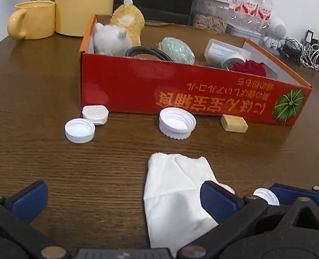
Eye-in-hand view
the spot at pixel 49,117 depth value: 24.4 cm
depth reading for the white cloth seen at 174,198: 18.3 cm
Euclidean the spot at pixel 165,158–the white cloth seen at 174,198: 4.5 cm
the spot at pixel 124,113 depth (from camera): 27.7 cm
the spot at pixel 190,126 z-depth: 25.8 cm
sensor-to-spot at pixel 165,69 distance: 24.6 cm
